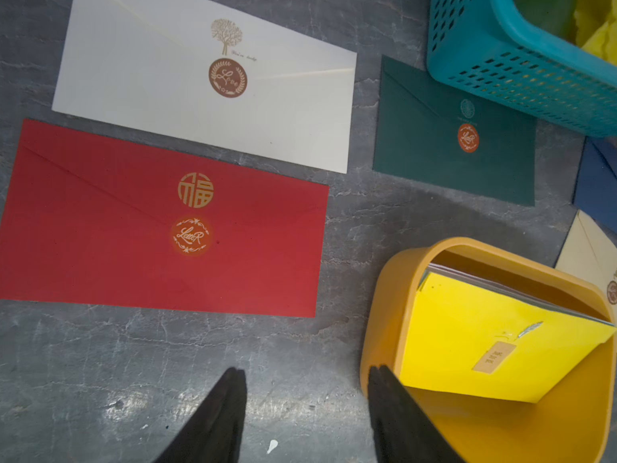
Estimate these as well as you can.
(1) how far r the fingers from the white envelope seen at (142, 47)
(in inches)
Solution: Around 9.3in to the white envelope seen at (142, 47).
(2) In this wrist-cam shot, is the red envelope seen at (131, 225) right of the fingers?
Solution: no
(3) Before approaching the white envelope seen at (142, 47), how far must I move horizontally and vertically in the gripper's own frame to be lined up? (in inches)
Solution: Go 4.8in left and 4.3in up.
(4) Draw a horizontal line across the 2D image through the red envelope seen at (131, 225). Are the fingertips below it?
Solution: Yes.
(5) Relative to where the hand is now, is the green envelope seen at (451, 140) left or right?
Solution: Confirmed: right.
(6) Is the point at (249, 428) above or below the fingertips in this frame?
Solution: The point at (249, 428) appears below the fingertips in the frame.
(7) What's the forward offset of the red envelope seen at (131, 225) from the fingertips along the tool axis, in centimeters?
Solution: Around 11.0cm to go.
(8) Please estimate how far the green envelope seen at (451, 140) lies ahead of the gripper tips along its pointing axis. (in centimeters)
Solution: Estimated 22.8cm.
